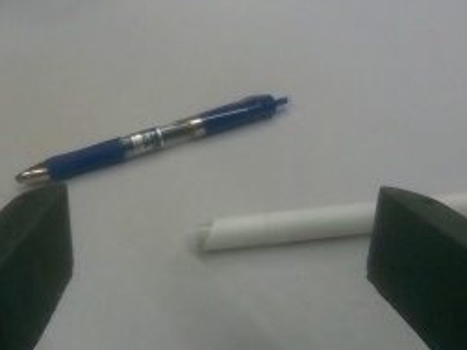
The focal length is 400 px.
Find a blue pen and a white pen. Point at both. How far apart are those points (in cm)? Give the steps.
Blue pen: at (251, 110), depth ≈ 22.0 cm
White pen: at (291, 226), depth ≈ 16.6 cm
Gap in the image plane ≈ 5.8 cm
Depth gap = 22.0 - 16.6 = 5.4 cm
Straight-line distance = √(gap in the image plane² + depth gap²) = √(5.8² + 5.4²) = 7.9 cm
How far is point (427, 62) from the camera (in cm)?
25.3
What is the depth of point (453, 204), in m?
0.17
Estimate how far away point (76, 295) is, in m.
0.16
